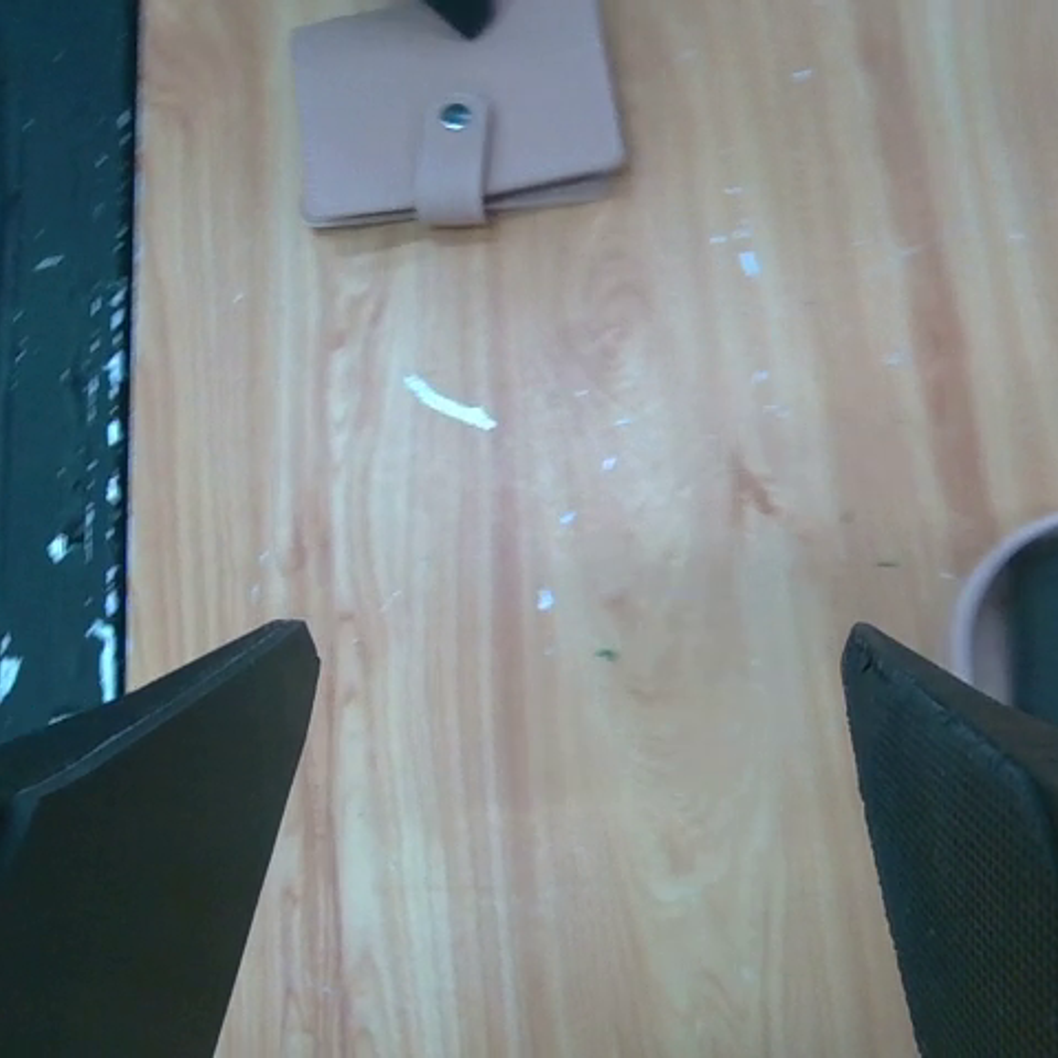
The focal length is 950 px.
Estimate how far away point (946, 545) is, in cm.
28.1
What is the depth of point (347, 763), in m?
0.288
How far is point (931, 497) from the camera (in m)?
0.284
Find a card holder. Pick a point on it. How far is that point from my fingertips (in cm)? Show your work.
Where the fingertips would meet: pixel (566, 648), depth: about 14.9 cm
Card holder: pixel (459, 131), depth: about 30.9 cm
Forward = object depth - fingertip depth = 30.9 - 14.9 = 16.0 cm
Right of the fingertips: about -4.1 cm
Down from the fingertips: about -14.8 cm
Straight-line distance = sqrt(forward^2 + right^2 + down^2) = sqrt(16.0^2 + (-4.1)^2 + (-14.8)^2) = 22.2 cm
